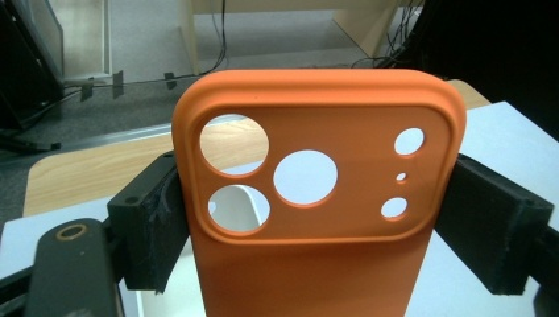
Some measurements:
Of the surface at [466, 50] and the surface at [430, 83], the camera is farther from the surface at [466, 50].
The surface at [357, 266] lies at a distance from the surface at [466, 50] of about 1509 millimeters.
The real-world distance between the surface at [430, 83] and the surface at [480, 284] is approximately 354 millimeters.
From the lens, the surface at [357, 266] is about 93 millimeters away.
The photo places the surface at [502, 64] at a depth of 1125 millimeters.
